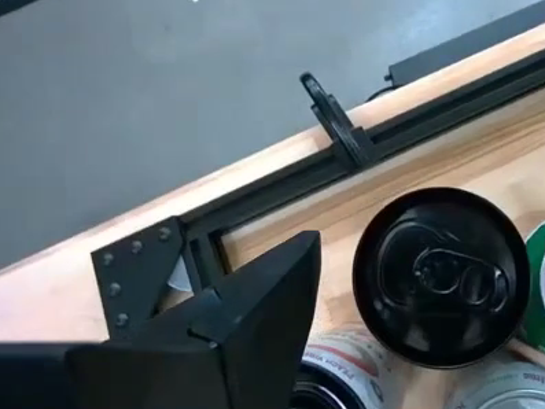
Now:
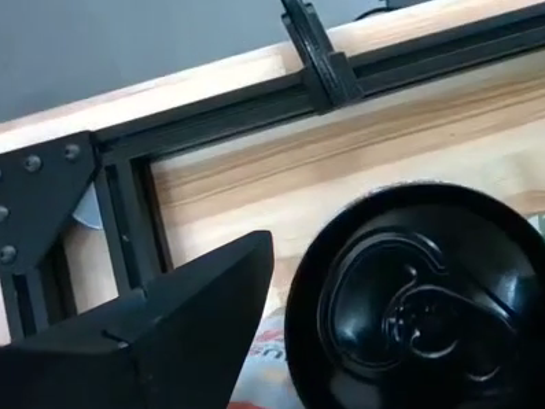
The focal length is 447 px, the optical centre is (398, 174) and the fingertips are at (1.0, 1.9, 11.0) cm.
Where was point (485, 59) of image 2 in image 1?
[473, 114]
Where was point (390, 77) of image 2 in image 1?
[401, 139]
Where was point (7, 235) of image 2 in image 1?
[121, 305]
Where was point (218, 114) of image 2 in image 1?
[271, 189]
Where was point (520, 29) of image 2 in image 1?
[497, 86]
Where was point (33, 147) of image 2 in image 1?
[135, 234]
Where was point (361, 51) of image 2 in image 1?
[375, 123]
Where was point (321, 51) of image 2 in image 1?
[345, 128]
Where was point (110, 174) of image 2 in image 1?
[193, 247]
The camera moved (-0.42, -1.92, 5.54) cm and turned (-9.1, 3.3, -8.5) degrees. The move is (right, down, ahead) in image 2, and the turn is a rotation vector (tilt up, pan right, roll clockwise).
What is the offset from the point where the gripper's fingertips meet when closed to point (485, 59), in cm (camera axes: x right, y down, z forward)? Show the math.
Same point in image 1: (473, 114)
Lens distortion: small
With the camera's turn undone = (473, 114) rotated by (9.1, -3.3, 8.5) degrees = (462, 51)
Shift in x = 462 - 485 = -23 px
Pixels from centre = 462 - 398 = 64 px
Depth = (focal length * move right - pixels from centre * move ahead) / shift = (447 * (-0.42) - 64 * 5.54) / (-23) = (-187.74 - 354.56) / (-23) = -542.3 / (-23) = 23.6 cm
Right of the camera = (x - centre x) * depth / focal length = (485 - 398) * 23.6 / 447 = 4.6 cm
Down from the camera = (y - centre y) * depth / focal length = (59 - 174) * 23.6 / 447 = -6.1 cm
Offset = (right, down, depth) - fingertips = (4.6, -6.1, 23.6) - (1.0, 1.9, 11.0) = (3.6, -8.0, 12.6) cm
Between the fingers? no
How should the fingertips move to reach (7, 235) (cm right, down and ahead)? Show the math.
Same point in image 1: (121, 305)
Lens distortion: small
With the camera's turn undone = (121, 305) rotated by (9.1, -3.3, 8.5) degrees = (81, 190)
Shift in x = 81 - 7 = 74 px
Pixels from centre = 81 - 398 = -317 px
Depth = (focal length * move right - pixels from centre * move ahead) / shift = (447 * (-0.42) - (-317) * 5.54) / 74 = (-187.74 - (-1756.18)) / 74 = 1568.44 / 74 = 21.2 cm
Right of the camera ≈ -18.8 cm
Down from the camera ≈ 3.0 cm
Offset = (right, down, depth) - fingertips = (-18.8, 3.0, 21.2) - (1.0, 1.9, 11.0) = (-19.8, 1.1, 10.2) cm
Between the fingers? no
